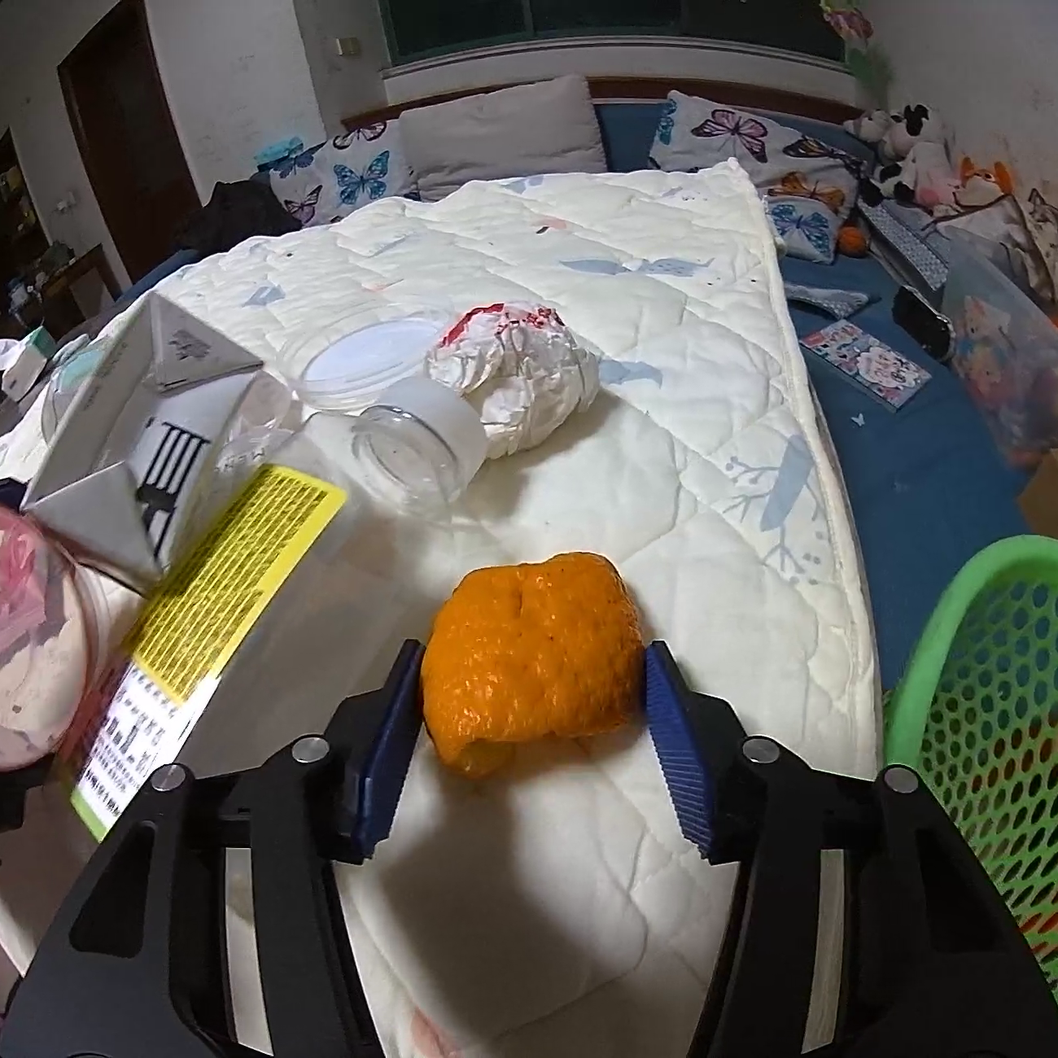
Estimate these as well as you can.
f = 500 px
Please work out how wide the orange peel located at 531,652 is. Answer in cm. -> 5.1 cm
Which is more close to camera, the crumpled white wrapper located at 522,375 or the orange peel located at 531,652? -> The orange peel
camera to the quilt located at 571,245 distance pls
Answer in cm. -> 30.9 cm
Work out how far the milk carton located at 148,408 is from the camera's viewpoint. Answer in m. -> 0.090 m
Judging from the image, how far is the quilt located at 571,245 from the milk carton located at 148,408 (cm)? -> 29.9 cm
